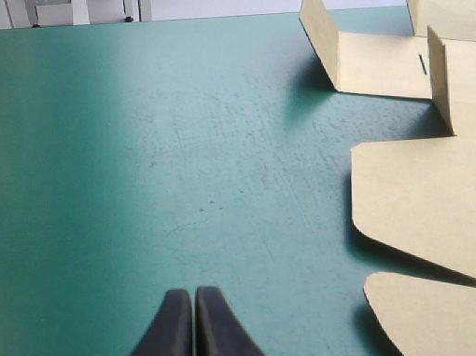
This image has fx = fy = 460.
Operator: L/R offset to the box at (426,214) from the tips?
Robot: Right: 7.9 in
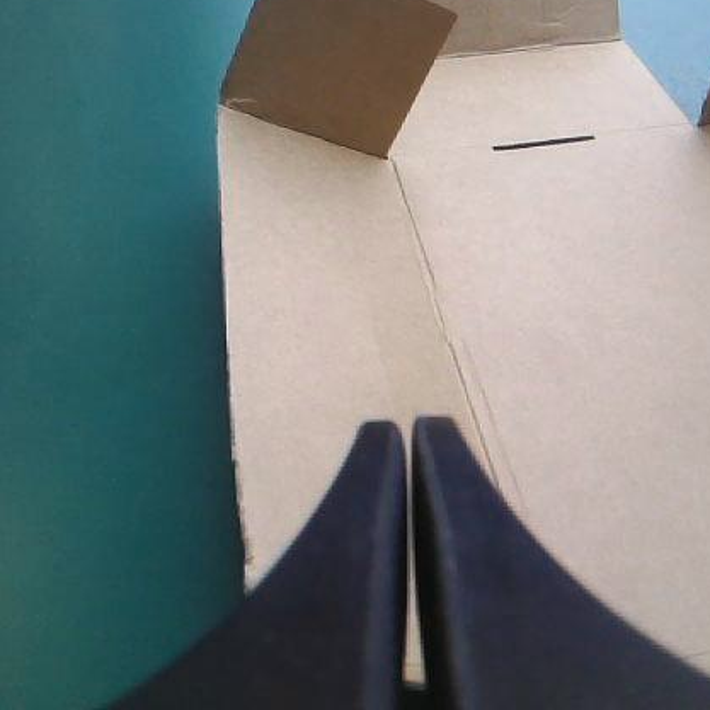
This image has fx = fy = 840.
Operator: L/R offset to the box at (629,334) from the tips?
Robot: Right: 4.0 in
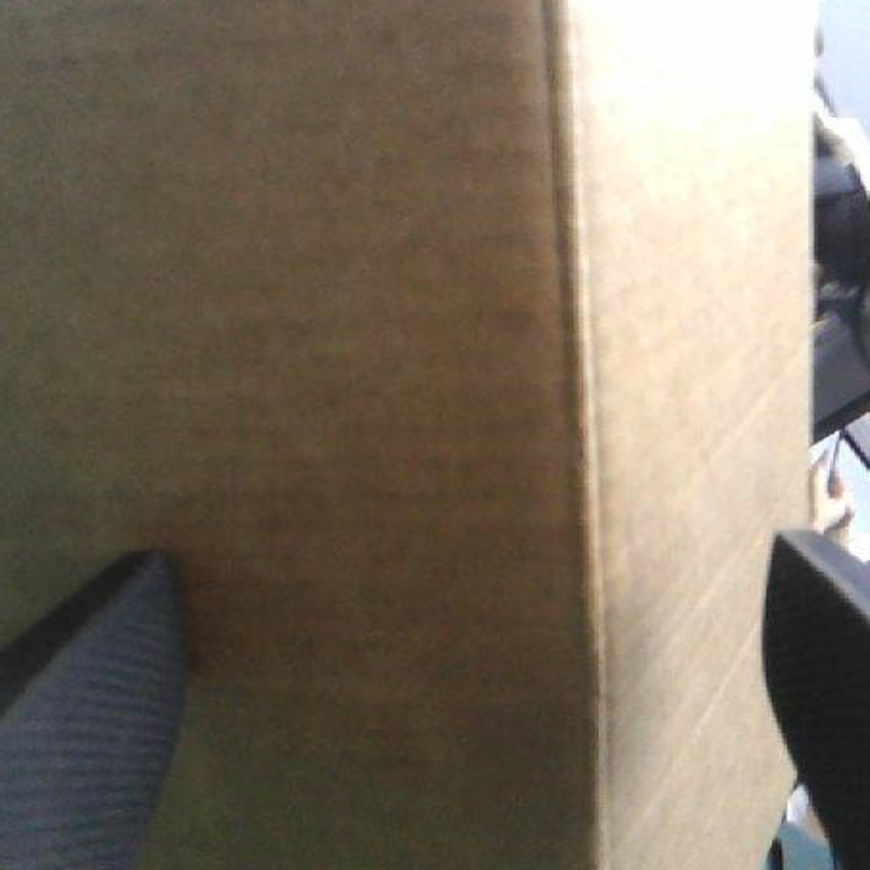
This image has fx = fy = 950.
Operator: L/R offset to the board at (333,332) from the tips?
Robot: Left: 0.6 in
